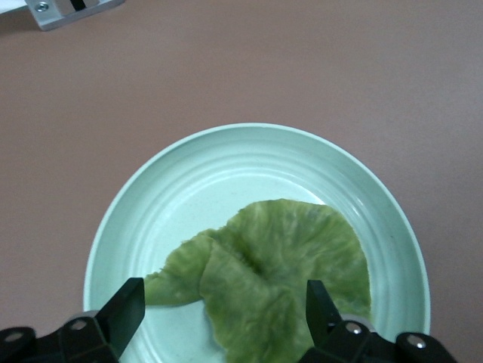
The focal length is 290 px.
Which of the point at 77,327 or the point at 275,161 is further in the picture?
the point at 275,161

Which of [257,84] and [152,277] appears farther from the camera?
[257,84]

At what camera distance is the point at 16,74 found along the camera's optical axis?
0.243 meters

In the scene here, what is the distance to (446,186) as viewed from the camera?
223mm

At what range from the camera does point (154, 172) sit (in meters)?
0.190

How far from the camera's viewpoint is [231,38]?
27.0 cm

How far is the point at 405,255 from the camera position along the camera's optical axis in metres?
0.181

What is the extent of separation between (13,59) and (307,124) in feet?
0.837

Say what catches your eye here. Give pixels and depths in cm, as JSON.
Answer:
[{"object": "dark green lettuce", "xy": [279, 281], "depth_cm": 17.6}, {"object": "mint green plate", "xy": [151, 197], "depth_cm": 19.0}]

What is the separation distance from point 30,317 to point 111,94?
16.8 cm

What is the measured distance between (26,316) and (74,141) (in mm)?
122

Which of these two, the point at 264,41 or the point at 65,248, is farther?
the point at 264,41

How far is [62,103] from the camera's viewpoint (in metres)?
0.234

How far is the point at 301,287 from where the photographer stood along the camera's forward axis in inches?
6.93

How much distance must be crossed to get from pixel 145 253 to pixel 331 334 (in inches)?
4.85

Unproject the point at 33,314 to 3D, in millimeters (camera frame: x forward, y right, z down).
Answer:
(177, -129, 79)

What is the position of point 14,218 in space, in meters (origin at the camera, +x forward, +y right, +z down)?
(0.198, -0.157, 0.023)

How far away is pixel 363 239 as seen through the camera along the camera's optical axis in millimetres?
194
